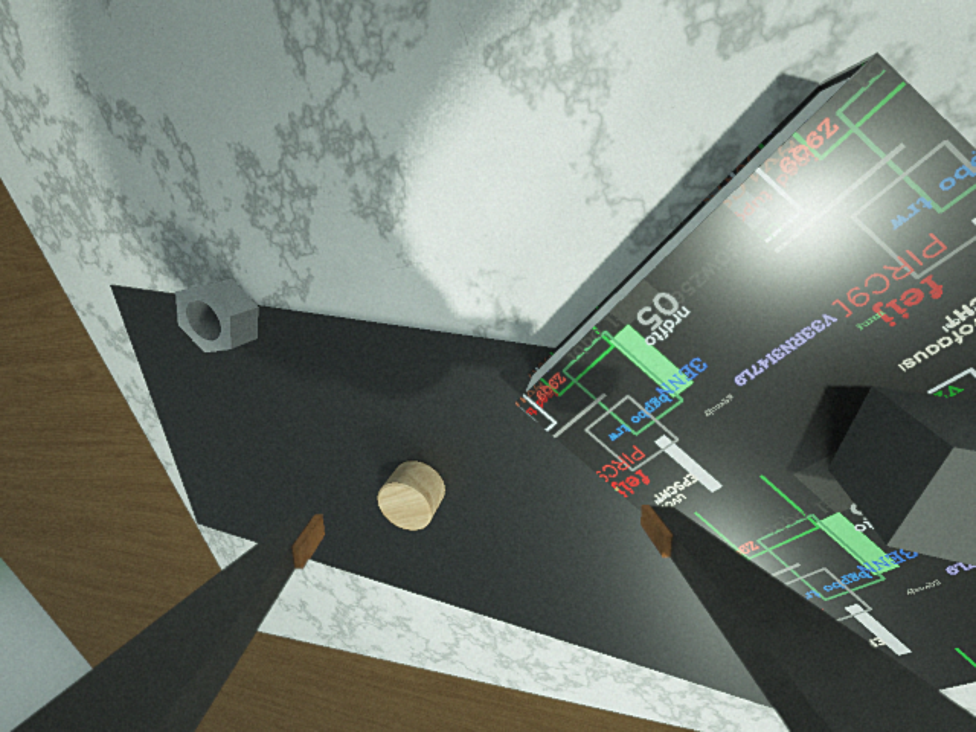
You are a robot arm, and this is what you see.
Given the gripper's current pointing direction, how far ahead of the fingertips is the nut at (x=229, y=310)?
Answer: 134 millimeters along the approach axis.
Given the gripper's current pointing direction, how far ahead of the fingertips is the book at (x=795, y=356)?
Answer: 38 millimeters along the approach axis.
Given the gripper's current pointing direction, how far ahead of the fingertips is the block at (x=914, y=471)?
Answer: 6 millimeters along the approach axis.
